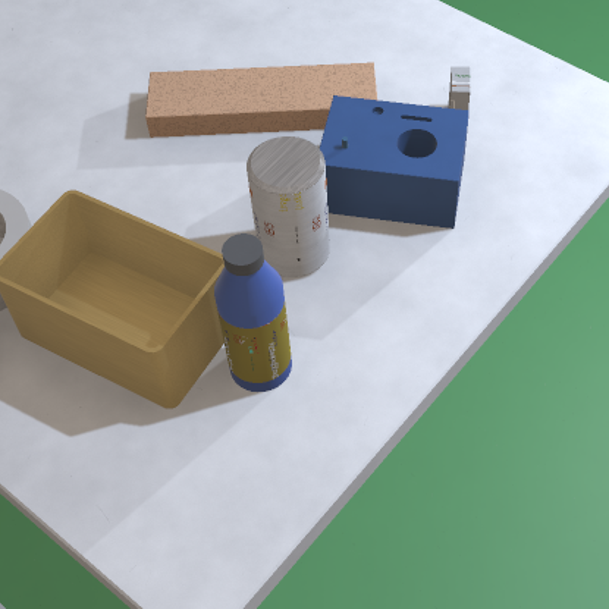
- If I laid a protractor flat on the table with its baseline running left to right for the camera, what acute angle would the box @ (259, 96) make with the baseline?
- 2 degrees
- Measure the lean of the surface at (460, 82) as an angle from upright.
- 88 degrees
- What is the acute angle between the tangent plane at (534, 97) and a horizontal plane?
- 0 degrees
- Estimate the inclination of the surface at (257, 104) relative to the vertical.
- 88 degrees
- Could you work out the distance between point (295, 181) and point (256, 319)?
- 5.1 in
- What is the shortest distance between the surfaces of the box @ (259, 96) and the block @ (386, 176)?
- 0.8 in
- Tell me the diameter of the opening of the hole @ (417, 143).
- 1.5 in
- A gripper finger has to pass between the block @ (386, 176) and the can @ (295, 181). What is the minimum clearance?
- 0.8 in
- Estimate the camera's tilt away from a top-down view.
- 36 degrees
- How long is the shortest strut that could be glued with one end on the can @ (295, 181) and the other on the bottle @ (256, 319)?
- 2.6 in
